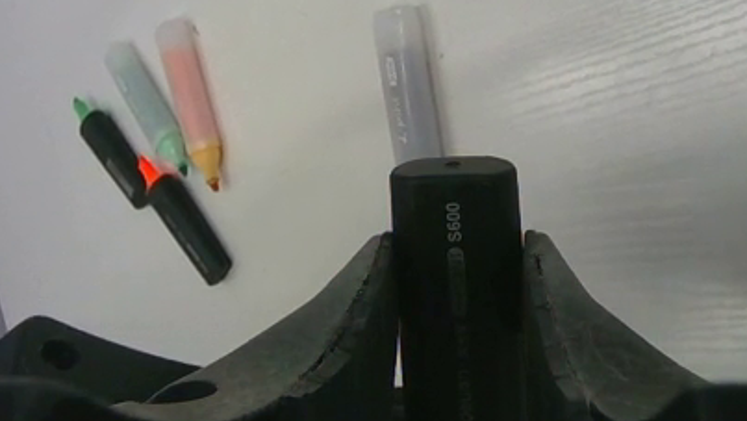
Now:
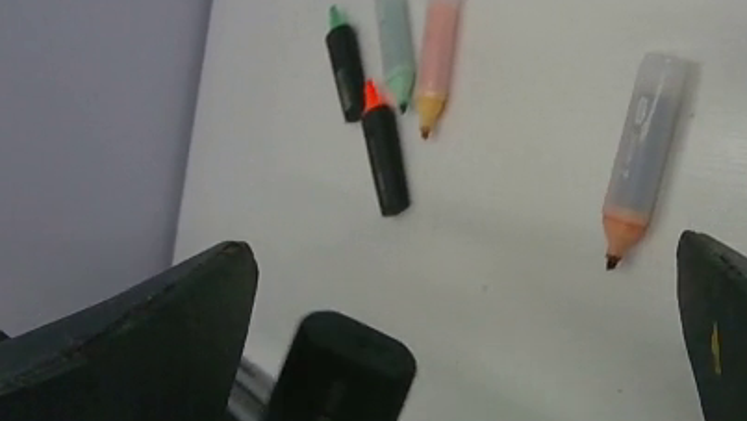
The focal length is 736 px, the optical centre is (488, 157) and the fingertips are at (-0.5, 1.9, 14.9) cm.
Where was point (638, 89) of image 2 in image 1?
[381, 52]
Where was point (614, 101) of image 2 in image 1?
[368, 73]
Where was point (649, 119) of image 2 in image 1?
[404, 76]
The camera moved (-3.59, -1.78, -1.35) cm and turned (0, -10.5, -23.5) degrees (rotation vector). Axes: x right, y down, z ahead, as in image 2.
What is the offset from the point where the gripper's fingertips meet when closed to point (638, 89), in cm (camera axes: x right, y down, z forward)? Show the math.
Match in image 1: (381, 52)
Lens distortion: small
Without the rotation = (381, 52) rotated by (0, 10.5, 23.5) degrees = (563, 46)
Disparity in x = 563 - 638 = -75 px
Pixels from centre = 563 - 488 = 75 px
Depth = (focal length · move right - pixels from centre · move ahead) / disparity = (736 · (-3.59) - 75 · (-1.35)) / (-75) = (-2642.24 - (-101.25)) / (-75) = -2540.99 / (-75) = 33.9 cm
Right of the camera = (x - centre x) · depth / focal length = (638 - 488) · 33.9 / 736 = 6.9 cm
Down from the camera = (y - centre y) · depth / focal length = (89 - 157) · 33.9 / 736 = -3.1 cm
From the fingertips = (right, down, depth) - fingertips = (6.9, -3.1, 33.9) - (-0.5, 1.9, 14.9) = (7.4, -5.0, 19.0) cm
Would the fingertips close on that exact spot? no
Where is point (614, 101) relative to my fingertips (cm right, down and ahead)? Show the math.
Match in image 1: (368, 73)
Lens distortion: small
Without the rotation = (368, 73) rotated by (0, 10.5, 23.5) degrees = (543, 60)
Disparity in x = 543 - 614 = -71 px
Pixels from centre = 543 - 488 = 55 px
Depth = (focal length · move right - pixels from centre · move ahead) / disparity = (736 · (-3.59) - 55 · (-1.35)) / (-71) = (-2642.24 - (-74.25)) / (-71) = -2567.99 / (-71) = 36.2 cm
Right of the camera = (x - centre x) · depth / focal length = (614 - 488) · 36.2 / 736 = 6.2 cm
Down from the camera = (y - centre y) · depth / focal length = (101 - 157) · 36.2 / 736 = -2.8 cm
From the fingertips = (right, down, depth) - fingertips = (6.2, -2.8, 36.2) - (-0.5, 1.9, 14.9) = (6.7, -4.7, 21.3) cm
Would the fingertips close on that exact spot? no
